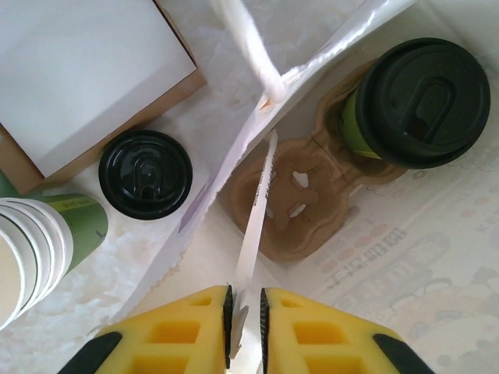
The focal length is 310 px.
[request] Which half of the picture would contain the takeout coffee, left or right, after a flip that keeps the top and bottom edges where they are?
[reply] left
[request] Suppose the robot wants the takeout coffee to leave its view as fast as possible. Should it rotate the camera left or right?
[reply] left
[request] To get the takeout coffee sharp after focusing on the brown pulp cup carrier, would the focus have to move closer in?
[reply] yes
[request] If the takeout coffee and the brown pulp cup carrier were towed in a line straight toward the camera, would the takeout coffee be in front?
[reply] yes
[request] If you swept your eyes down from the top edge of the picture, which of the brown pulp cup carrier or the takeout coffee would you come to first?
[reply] the takeout coffee
